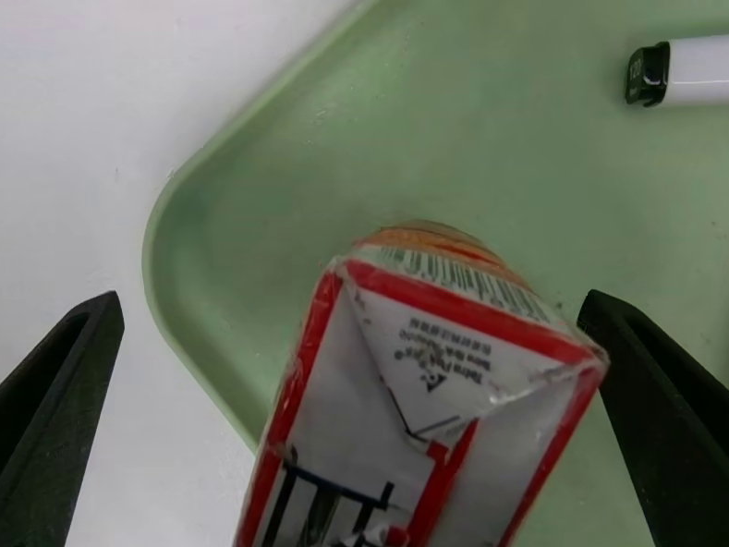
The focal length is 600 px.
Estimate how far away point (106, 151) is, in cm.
17.3
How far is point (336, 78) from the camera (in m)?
0.15
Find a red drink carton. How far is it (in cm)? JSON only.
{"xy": [411, 443], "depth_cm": 7.2}
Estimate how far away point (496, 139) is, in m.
0.15
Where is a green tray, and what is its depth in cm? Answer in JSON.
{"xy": [532, 148], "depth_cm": 14.9}
